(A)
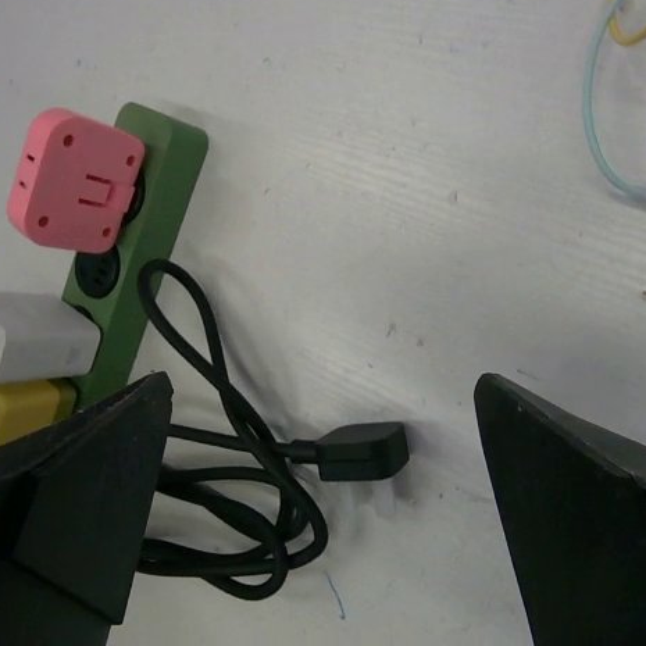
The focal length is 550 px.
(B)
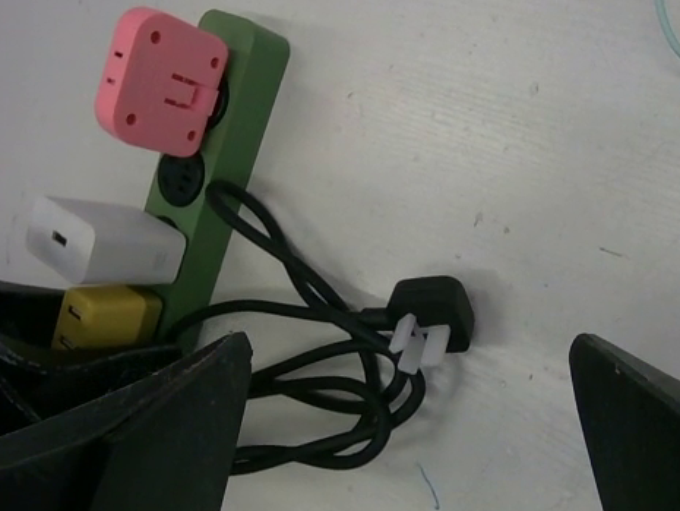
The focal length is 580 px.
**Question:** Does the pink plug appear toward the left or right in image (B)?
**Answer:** Left.

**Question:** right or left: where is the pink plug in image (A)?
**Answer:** Left.

